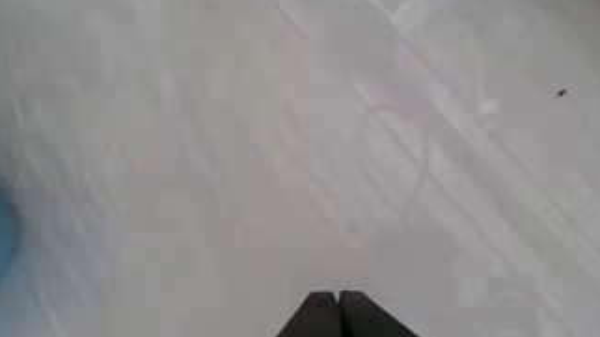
Need the camera-distance difference: the point at (64, 8) minus the point at (545, 125). ~1.7 in.
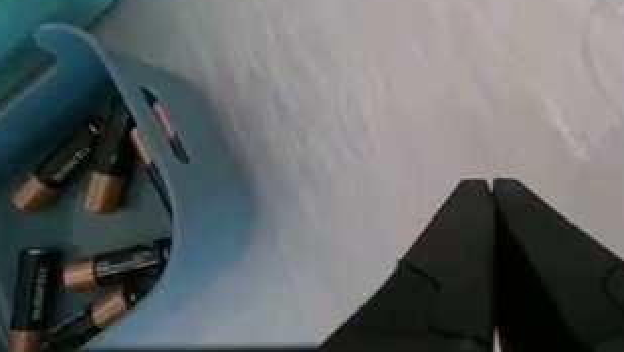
Need the camera-distance difference: the point at (15, 288) minus the point at (144, 88). ~3.1 in.
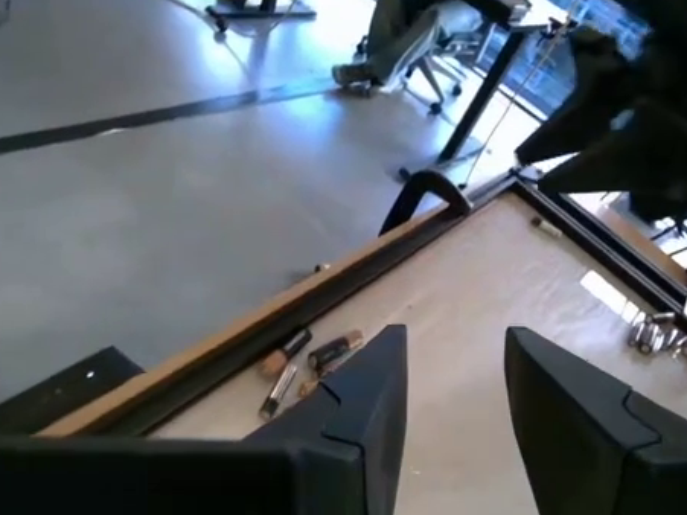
Need the camera-distance difference: the point at (415, 55) minus the point at (87, 236). ~42.8 in.
